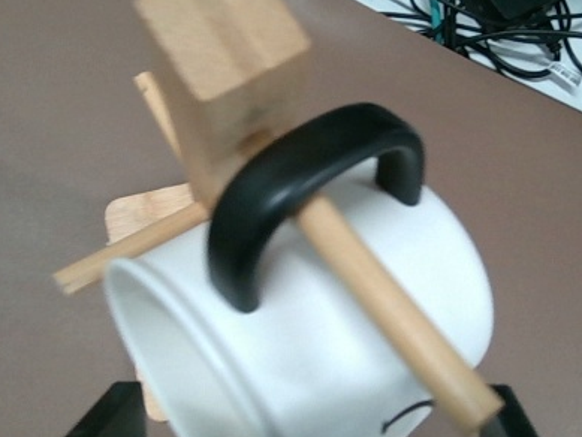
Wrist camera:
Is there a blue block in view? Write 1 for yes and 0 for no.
0

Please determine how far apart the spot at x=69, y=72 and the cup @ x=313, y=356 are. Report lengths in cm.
40.9 centimetres

